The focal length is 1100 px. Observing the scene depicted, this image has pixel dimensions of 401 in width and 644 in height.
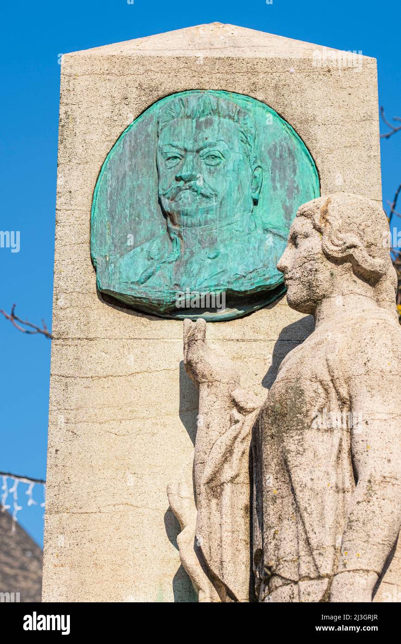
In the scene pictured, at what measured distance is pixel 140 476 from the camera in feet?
22.3

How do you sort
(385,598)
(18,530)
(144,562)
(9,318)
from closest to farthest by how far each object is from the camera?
1. (385,598)
2. (144,562)
3. (9,318)
4. (18,530)

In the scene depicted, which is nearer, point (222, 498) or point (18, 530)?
point (222, 498)

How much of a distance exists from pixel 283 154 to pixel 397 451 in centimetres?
276

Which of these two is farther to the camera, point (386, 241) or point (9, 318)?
point (9, 318)

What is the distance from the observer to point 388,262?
6285 millimetres

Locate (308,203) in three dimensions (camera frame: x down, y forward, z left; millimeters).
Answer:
(-694, 6469, -632)

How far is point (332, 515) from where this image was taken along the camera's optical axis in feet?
18.4

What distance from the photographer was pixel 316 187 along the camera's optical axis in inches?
295

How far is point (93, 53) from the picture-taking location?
7.95 m

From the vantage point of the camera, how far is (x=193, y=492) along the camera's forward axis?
6.56 m

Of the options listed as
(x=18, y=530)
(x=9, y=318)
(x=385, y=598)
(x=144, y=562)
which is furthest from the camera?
(x=18, y=530)

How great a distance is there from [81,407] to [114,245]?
1.13 metres

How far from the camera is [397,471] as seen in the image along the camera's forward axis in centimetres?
545

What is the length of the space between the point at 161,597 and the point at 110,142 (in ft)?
10.3

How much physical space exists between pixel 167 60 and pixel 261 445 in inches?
125

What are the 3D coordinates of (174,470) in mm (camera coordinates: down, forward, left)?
(911, 6789, 161)

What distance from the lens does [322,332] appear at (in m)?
6.09

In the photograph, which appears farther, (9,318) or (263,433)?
(9,318)

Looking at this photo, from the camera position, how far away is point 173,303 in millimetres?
7109

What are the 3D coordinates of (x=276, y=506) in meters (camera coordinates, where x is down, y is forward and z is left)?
(0.98, 5.85, -0.40)

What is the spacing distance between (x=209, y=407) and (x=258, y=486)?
0.68 metres

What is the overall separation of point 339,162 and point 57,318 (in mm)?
2200
